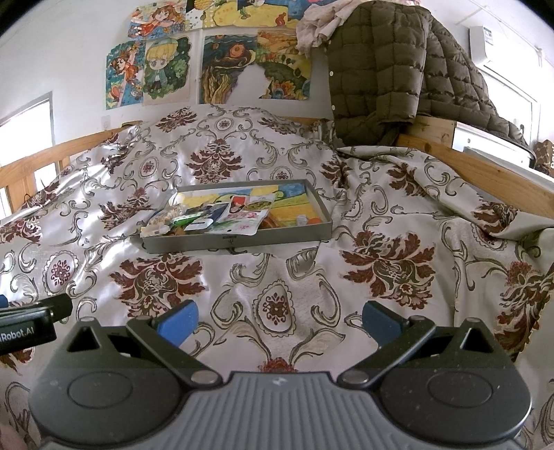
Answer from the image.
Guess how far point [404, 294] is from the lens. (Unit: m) Approximately 0.32 m
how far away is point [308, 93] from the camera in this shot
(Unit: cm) Approximately 108 cm
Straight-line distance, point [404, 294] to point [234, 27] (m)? Approximately 1.29 m
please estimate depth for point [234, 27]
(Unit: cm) Approximately 89 cm
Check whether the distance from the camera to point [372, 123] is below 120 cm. Yep
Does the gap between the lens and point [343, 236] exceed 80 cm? Nope
